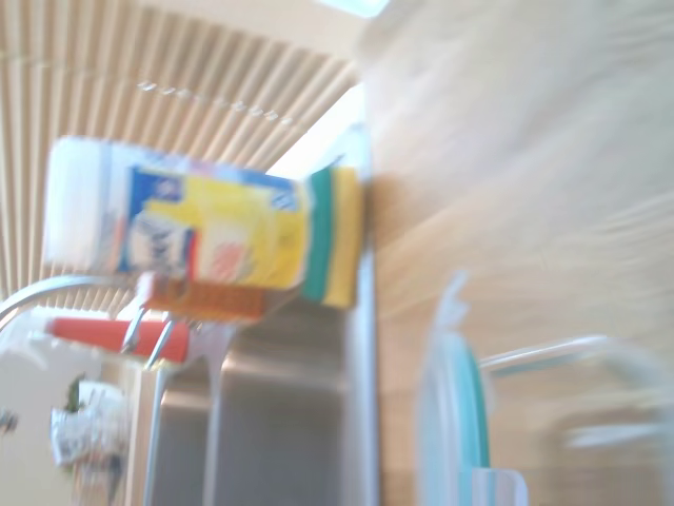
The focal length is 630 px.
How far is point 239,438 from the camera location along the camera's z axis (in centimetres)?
70.6

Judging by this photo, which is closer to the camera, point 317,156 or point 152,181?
point 152,181

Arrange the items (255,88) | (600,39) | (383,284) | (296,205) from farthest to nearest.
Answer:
(255,88) → (296,205) → (383,284) → (600,39)

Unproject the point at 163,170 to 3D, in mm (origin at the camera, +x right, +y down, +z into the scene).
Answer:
(-145, -69, 503)

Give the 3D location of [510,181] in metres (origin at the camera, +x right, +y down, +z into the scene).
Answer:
(0.086, -0.039, 0.331)

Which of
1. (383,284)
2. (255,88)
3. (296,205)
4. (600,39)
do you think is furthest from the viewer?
(255,88)

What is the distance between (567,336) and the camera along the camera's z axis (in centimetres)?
28.7

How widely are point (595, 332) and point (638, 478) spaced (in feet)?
0.196

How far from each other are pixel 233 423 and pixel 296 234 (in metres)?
0.296

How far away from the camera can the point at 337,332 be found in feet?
1.622

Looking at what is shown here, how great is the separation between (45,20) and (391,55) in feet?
1.133

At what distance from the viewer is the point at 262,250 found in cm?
53.3

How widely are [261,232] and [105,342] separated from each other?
0.522m

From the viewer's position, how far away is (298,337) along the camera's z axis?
0.569 meters

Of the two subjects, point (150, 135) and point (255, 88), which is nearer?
point (255, 88)

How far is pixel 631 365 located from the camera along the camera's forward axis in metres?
0.255

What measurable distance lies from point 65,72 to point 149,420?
0.670 meters

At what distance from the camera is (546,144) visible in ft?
1.015

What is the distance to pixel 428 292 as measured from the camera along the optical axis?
0.391m

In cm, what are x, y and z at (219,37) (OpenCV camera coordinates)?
(-12.0, -20.7, 60.1)

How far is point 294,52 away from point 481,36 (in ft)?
0.958

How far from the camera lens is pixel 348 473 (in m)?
0.450

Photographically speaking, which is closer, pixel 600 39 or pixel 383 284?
pixel 600 39
